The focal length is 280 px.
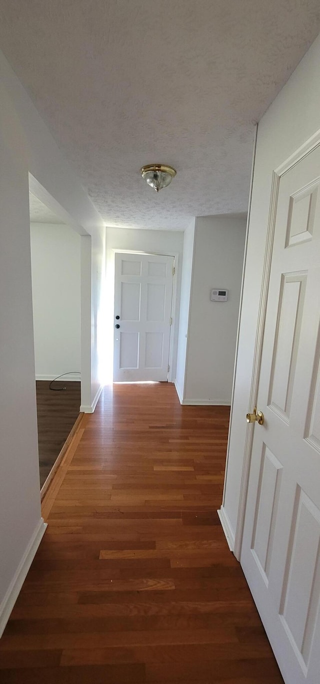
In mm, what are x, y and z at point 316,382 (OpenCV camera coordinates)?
(497, 128, 876)

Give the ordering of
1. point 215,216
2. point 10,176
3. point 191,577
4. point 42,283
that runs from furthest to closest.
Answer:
point 42,283
point 215,216
point 191,577
point 10,176

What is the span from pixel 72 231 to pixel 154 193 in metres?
1.99

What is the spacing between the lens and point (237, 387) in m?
1.58

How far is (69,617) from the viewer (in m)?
1.20

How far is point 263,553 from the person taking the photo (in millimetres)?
1213

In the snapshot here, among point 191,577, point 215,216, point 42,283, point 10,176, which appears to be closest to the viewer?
point 10,176

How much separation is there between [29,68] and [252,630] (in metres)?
2.50

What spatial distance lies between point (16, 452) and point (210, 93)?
1.81m

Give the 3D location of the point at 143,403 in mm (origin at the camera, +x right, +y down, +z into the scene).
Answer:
(-216, 788, 3547)

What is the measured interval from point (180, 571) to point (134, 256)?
11.6 feet

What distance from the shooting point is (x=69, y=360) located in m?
4.27

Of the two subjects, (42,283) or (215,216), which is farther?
(42,283)

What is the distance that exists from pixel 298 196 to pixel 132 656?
1876mm

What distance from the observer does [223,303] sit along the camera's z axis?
11.1ft

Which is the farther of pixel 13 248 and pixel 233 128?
pixel 233 128

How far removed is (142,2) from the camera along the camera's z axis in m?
0.83

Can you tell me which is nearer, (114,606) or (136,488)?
(114,606)

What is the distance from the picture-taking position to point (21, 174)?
122 cm

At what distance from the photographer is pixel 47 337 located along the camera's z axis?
13.8 feet

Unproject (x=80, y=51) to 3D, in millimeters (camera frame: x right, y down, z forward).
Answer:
(-292, -1064, 1009)

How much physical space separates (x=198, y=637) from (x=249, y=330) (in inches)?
53.4

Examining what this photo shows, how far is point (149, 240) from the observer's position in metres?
3.95
